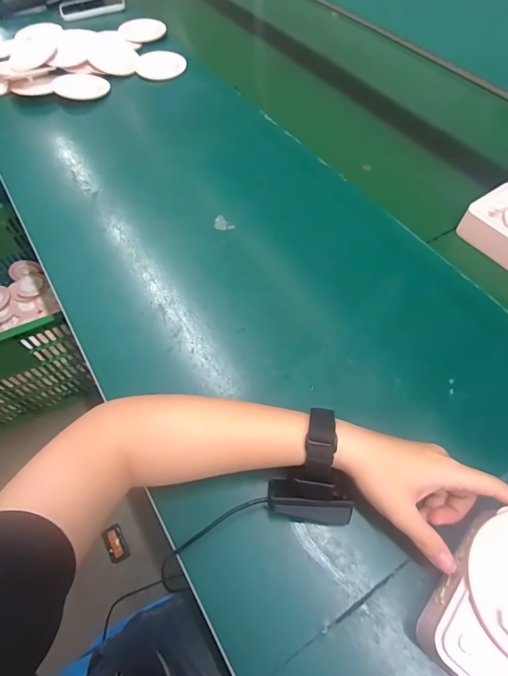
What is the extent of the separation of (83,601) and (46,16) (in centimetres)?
144.0

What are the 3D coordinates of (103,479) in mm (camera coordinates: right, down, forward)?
(-114, 108, 289)

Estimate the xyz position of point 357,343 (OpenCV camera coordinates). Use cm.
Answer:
(11.9, 0.6, 43.4)

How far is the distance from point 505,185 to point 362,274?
0.25 meters

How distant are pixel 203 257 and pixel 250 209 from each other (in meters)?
0.10

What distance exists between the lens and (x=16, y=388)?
103.7 cm

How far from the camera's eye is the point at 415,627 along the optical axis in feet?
0.98

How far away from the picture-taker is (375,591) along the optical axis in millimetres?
314

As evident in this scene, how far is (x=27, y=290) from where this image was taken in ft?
4.08

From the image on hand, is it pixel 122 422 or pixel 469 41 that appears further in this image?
pixel 469 41

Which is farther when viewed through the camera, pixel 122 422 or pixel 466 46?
pixel 466 46

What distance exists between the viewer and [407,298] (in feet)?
1.51

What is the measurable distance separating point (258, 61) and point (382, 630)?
151.5 cm

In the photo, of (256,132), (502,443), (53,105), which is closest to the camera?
(502,443)

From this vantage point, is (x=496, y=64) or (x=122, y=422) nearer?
(x=122, y=422)

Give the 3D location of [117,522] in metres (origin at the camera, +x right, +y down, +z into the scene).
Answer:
(-0.369, 0.498, 1.028)

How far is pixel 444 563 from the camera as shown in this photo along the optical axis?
0.949 ft

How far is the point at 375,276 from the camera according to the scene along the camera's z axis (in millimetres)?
477

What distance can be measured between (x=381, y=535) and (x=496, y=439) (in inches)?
6.00

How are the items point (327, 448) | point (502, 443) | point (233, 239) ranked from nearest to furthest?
point (327, 448), point (502, 443), point (233, 239)

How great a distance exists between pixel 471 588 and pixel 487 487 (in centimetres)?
7.4

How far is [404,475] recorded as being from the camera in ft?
1.00

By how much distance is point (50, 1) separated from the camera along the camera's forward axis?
93.0 centimetres
